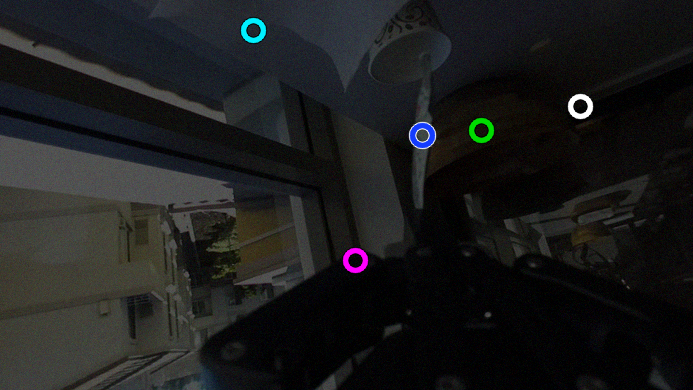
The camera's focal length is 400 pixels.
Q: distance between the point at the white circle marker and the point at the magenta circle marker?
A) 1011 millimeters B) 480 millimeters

A) 1011 millimeters

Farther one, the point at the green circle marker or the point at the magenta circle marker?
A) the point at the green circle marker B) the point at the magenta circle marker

A) the point at the green circle marker

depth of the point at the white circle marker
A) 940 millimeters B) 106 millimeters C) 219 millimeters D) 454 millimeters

A) 940 millimeters

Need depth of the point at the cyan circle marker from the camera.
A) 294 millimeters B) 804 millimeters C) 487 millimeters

C) 487 millimeters

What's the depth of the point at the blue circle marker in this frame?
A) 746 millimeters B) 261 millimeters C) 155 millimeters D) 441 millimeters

C) 155 millimeters

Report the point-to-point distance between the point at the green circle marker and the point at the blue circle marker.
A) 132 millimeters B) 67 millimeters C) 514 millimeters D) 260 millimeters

C) 514 millimeters

